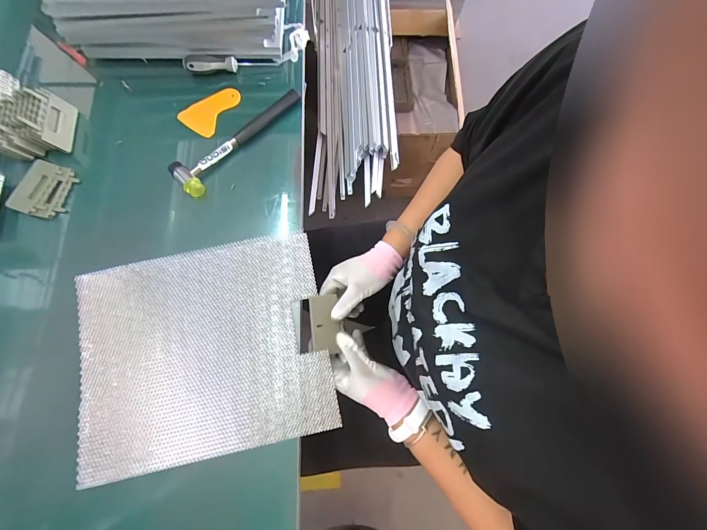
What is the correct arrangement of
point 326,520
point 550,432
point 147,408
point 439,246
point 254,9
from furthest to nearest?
1. point 326,520
2. point 254,9
3. point 147,408
4. point 439,246
5. point 550,432

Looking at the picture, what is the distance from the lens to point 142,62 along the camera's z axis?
0.567m

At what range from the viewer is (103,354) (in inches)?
17.07

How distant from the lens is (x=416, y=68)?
1.081 m

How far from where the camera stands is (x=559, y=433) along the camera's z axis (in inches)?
8.19

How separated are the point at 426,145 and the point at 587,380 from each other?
0.765 meters

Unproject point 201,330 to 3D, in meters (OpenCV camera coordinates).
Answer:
(-0.213, 0.092, 0.446)

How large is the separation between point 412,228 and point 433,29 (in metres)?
1.070

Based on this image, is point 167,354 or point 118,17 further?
point 118,17

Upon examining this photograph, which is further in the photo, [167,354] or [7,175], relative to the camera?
[7,175]

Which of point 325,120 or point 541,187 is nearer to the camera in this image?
point 541,187

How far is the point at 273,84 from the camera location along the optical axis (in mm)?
609

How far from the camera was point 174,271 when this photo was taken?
458 mm

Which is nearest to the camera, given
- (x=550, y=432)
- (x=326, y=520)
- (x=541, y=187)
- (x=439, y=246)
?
(x=550, y=432)

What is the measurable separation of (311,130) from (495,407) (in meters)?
0.996

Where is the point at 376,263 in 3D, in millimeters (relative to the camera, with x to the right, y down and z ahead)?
(33, -2, 462)

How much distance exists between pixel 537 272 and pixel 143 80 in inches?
28.68

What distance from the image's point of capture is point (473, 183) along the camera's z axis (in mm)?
286

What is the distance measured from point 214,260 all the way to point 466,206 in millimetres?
354

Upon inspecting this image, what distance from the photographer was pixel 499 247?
267mm

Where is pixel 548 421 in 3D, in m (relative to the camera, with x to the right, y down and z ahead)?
(0.131, 0.105, 0.214)

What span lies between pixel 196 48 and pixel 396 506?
124.7cm

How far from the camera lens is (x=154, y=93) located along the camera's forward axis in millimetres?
616
